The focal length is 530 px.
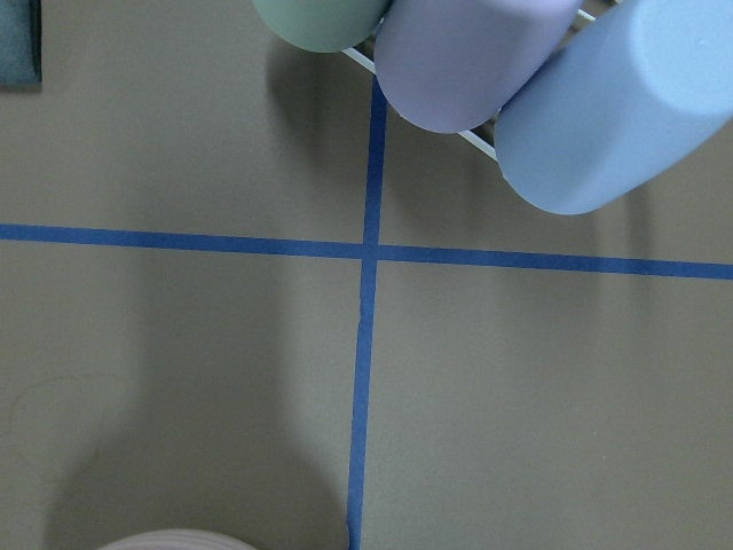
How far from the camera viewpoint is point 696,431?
13.79 inches

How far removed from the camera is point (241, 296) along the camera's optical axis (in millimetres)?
344

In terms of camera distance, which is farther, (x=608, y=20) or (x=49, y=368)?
(x=49, y=368)

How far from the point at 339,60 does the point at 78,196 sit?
0.621ft

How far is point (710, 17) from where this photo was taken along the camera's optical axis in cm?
18.3

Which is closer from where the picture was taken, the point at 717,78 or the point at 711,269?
the point at 717,78

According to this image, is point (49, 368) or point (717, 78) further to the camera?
point (49, 368)

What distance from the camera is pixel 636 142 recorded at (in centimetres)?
20.3

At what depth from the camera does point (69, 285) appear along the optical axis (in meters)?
0.343

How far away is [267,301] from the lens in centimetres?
34.5

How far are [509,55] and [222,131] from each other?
197 mm

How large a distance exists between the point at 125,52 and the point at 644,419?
413mm

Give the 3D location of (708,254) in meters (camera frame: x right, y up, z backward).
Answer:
(0.223, 0.012, -0.346)

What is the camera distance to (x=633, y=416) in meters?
0.350

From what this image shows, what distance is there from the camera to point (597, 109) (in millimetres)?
203

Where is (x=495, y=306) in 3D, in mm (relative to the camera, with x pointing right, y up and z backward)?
(83, -22, -346)

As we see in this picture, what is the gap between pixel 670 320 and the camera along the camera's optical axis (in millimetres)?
347

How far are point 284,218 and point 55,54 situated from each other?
0.588ft

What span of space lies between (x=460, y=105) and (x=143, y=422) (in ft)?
0.910

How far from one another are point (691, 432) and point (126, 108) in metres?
0.425

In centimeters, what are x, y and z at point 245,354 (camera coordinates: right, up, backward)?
(-8.0, -5.3, -34.6)
